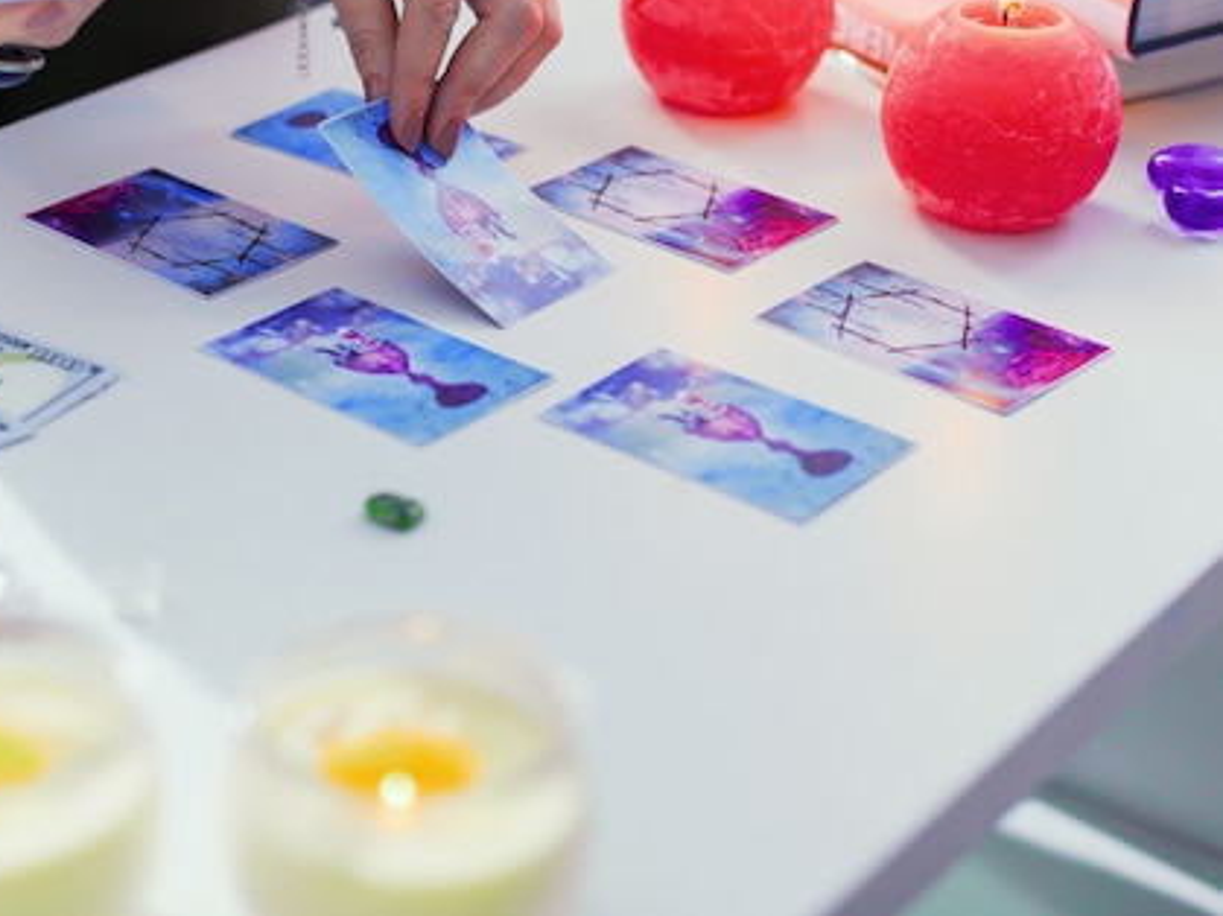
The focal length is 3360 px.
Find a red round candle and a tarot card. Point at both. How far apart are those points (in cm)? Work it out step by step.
Red round candle: pixel (1002, 115), depth ≈ 120.3 cm
Tarot card: pixel (731, 433), depth ≈ 109.5 cm
Offset in the image plane ≈ 15.6 cm
Depth offset = 120.3 − 109.5 = 10.8 cm
Distance = √(offset in the image plane² + depth offset²) = √(15.6² + 10.8²) = 19.0 cm
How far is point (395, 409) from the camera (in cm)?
110.7
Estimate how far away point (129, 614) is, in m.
1.006
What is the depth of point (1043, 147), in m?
1.201
